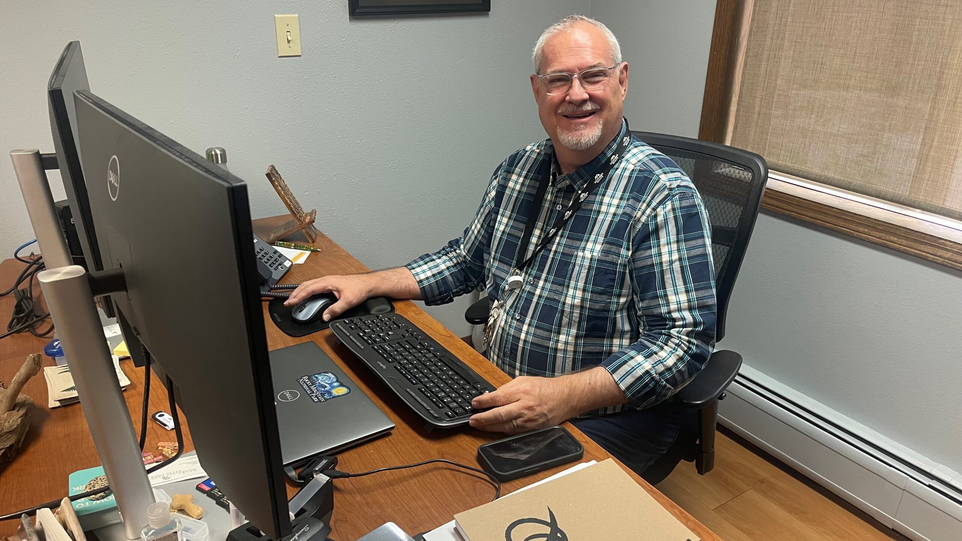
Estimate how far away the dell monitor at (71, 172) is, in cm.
83.0
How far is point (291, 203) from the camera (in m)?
1.848
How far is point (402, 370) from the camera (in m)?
1.133
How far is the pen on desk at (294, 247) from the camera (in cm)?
179.4
